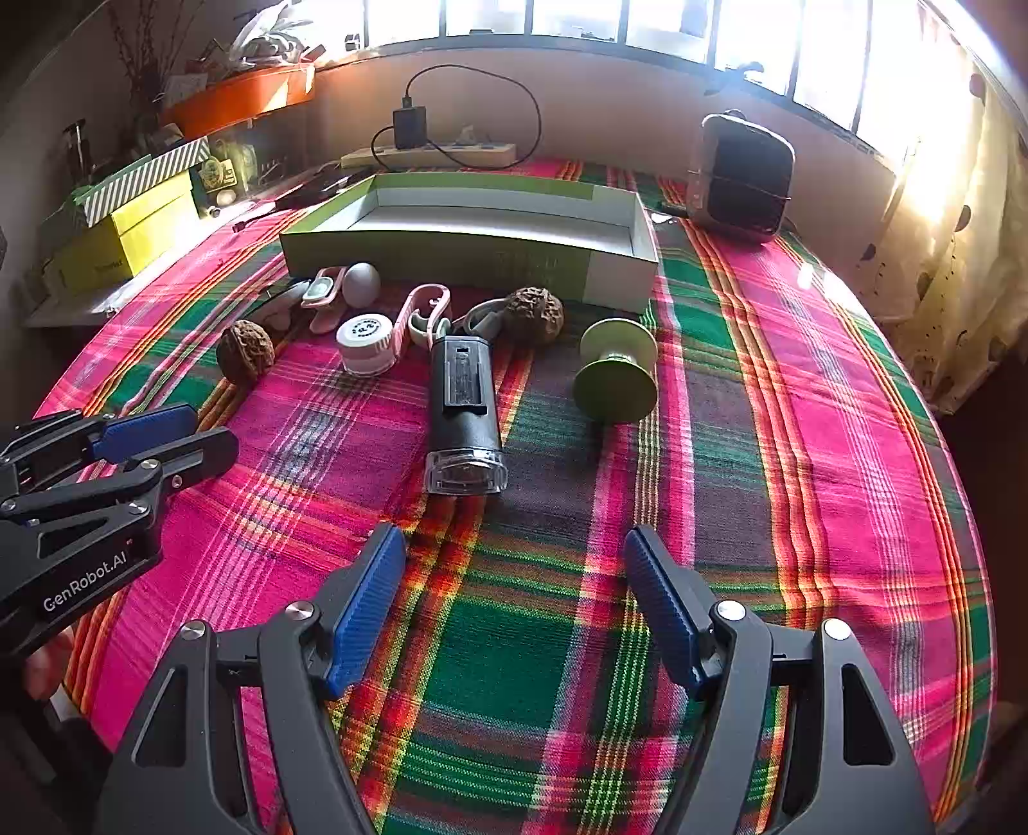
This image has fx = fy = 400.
depth to the green spool:
15 cm.
the black flashlight_width:
2 cm.
the box at pixel [480, 224] distance from lens:
29 cm.
distance camera to the black flashlight:
12 cm.
